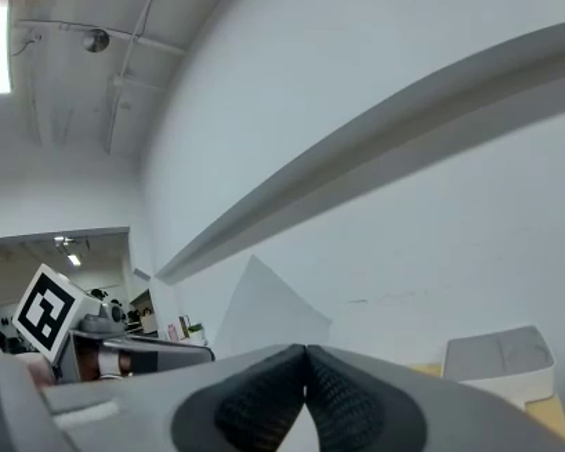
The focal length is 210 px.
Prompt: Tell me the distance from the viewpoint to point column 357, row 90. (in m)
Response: 0.519

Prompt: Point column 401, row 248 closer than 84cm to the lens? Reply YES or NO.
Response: YES

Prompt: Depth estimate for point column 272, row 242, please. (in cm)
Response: 101.7

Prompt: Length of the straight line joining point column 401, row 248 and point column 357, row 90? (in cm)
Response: 49.4

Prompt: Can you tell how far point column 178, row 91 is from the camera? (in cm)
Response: 166.0

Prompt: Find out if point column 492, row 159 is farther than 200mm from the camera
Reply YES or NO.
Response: YES

